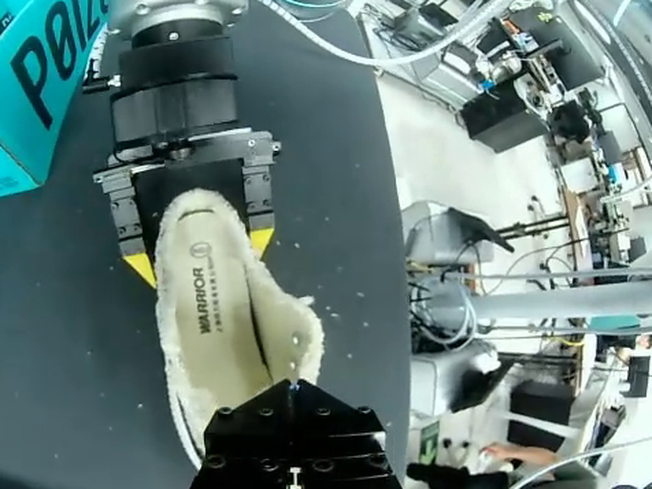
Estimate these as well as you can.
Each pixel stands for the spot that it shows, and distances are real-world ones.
Pixel (319, 162) and pixel (212, 177) sit about twelve centimetres from each other.
Depth comparison of pixel (148, 107) and pixel (319, 162): the farther is pixel (319, 162).
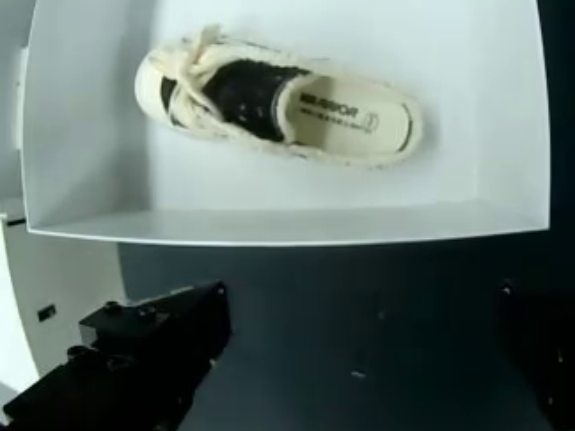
Pixel (499, 4) and pixel (185, 231) sit about twenty-eight centimetres from each other.
Depth comparison of pixel (293, 34) and pixel (453, 222): the farther is pixel (293, 34).
